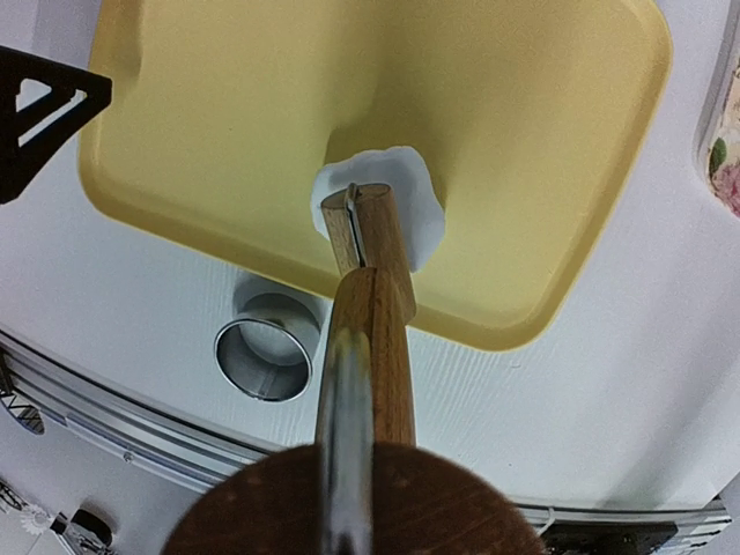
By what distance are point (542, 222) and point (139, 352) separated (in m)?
0.305

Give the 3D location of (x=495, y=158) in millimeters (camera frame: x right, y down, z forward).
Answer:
(68, -61, 189)

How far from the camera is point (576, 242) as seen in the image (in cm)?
20.2

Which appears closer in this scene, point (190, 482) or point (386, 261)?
point (386, 261)

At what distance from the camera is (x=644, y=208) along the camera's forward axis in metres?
0.188

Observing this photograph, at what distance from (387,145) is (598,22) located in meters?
0.132

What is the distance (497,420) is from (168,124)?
0.293 metres

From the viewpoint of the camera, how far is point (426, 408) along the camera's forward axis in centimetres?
26.9

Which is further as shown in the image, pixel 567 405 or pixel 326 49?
pixel 567 405

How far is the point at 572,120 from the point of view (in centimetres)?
17.4

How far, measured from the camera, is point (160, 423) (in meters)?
0.307

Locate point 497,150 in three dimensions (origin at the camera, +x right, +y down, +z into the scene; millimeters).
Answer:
(69, -65, 187)

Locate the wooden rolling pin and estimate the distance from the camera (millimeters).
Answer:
(372, 303), 106 millimeters

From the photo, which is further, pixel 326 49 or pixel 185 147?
pixel 185 147

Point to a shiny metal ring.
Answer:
[268, 315]

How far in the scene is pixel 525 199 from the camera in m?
0.196

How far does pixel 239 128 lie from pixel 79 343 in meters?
0.256

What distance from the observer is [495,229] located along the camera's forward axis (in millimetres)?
205

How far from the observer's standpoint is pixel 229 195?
0.217 metres
